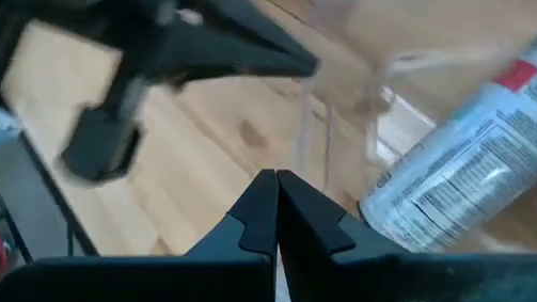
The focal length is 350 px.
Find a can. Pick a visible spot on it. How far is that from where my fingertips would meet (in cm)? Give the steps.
Where the fingertips would meet: pixel (281, 183), depth ≈ 10.9 cm
Can: pixel (509, 136), depth ≈ 18.5 cm
Forward = object depth - fingertip depth = 18.5 - 10.9 = 7.6 cm
Right of the fingertips ≈ 13.0 cm
Down from the fingertips ≈ -1.2 cm
Total distance = sqrt(forward^2 + right^2 + down^2) = sqrt(7.6^2 + 13.0^2 + (-1.2)^2) = 15.1 cm
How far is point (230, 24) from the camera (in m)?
0.17
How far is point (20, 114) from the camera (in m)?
0.55
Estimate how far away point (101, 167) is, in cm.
14.9
